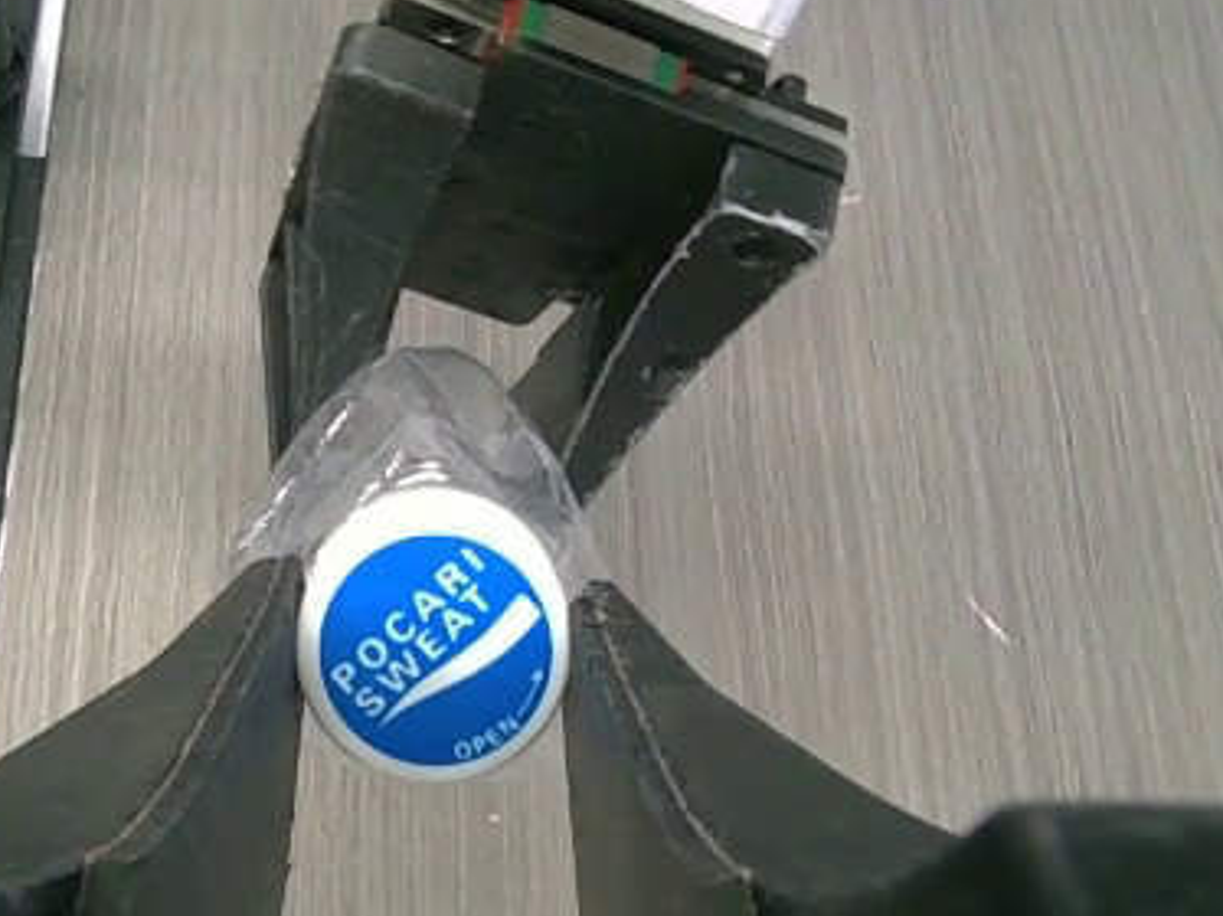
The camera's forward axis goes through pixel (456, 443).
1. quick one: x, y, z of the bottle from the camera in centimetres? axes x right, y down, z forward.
(-0.3, 0.7, 13.1)
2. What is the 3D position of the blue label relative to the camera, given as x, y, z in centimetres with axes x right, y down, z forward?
(-0.2, 1.9, 13.0)
